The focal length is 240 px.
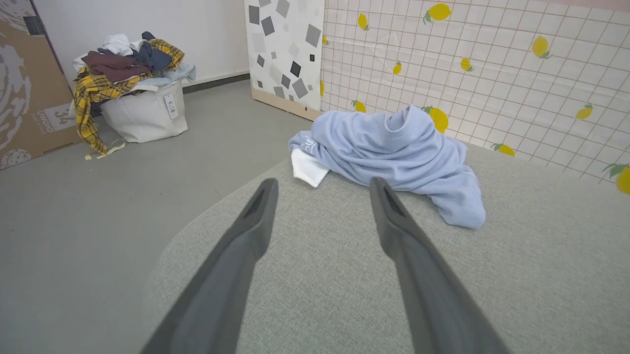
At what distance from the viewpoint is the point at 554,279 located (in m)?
0.211

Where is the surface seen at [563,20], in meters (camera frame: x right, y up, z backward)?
(0.682, 0.404, -0.614)

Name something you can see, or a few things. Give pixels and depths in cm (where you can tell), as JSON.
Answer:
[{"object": "cardboard box", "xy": [30, 98]}, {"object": "laundry basket", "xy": [142, 113], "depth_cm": 104.2}]

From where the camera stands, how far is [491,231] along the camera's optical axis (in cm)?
25.8

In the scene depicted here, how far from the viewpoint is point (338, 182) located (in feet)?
1.085

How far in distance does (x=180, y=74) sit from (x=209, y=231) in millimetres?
1088

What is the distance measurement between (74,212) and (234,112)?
2.962 feet

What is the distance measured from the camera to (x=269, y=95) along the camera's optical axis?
146.1 cm

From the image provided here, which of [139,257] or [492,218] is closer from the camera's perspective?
[492,218]

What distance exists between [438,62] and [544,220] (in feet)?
2.440

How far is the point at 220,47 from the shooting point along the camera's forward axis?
5.654 feet

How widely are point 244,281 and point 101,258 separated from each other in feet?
2.776

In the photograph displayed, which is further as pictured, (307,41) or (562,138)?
(307,41)

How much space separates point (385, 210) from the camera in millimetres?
89

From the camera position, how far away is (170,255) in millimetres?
266

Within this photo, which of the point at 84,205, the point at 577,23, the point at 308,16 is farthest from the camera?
the point at 308,16

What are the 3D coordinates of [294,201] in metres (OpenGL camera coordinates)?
(-0.026, -0.042, -0.304)

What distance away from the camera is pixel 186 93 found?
171.9cm
